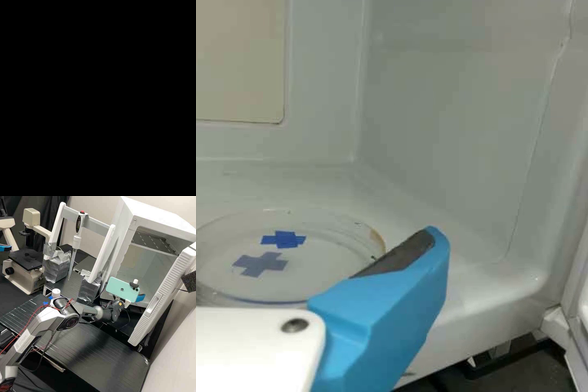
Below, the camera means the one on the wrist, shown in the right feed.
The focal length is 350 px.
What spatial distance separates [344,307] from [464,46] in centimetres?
24.3

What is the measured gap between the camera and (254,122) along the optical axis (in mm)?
372

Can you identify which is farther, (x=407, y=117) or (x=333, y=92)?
(x=333, y=92)

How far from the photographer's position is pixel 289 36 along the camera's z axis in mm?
361

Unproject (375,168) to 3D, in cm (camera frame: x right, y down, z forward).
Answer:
(-1.8, -3.0, 39.3)

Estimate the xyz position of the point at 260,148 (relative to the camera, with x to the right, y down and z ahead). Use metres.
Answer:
(-0.138, -0.049, 0.383)

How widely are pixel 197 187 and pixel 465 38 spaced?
241 millimetres

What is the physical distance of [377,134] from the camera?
1.265 feet

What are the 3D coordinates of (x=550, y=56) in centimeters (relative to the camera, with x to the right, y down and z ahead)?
(9.2, -8.1, 20.4)

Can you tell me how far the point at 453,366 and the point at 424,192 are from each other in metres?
0.151

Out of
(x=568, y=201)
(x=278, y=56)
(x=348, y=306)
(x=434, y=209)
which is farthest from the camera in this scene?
(x=278, y=56)

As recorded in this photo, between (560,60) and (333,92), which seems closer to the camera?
(560,60)

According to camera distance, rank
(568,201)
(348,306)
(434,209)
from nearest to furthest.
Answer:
1. (348,306)
2. (568,201)
3. (434,209)

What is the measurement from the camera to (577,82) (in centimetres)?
19.0

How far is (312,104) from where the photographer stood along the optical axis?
0.392 metres

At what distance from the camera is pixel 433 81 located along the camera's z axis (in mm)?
301

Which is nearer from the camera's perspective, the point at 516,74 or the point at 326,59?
the point at 516,74

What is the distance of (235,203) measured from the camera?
0.286m

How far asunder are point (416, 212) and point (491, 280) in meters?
0.105

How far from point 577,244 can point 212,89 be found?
13.18 inches

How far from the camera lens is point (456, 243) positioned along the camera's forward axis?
25.3 centimetres

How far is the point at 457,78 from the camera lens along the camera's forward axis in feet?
0.902

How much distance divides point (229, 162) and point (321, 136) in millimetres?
97
